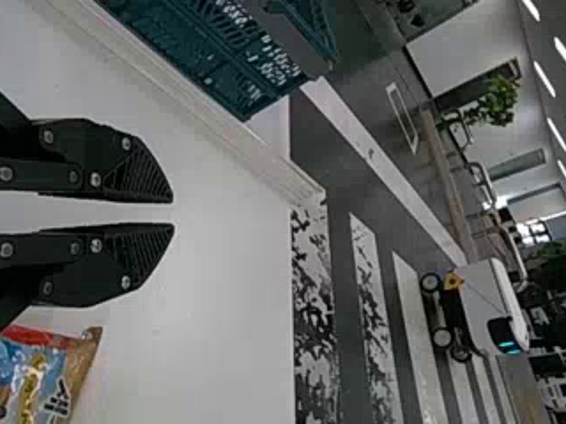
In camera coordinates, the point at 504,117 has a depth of 789.1 centimeters.
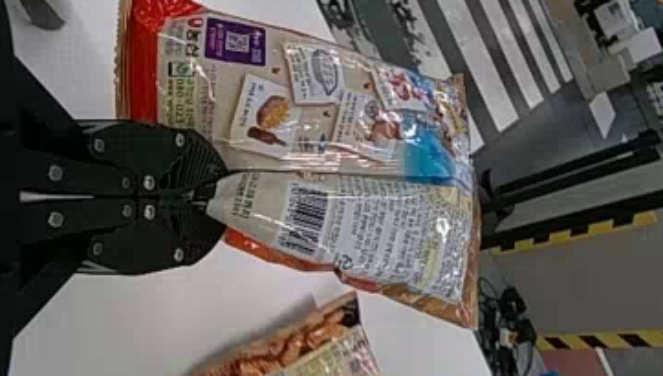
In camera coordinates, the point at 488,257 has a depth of 216.7 centimeters.
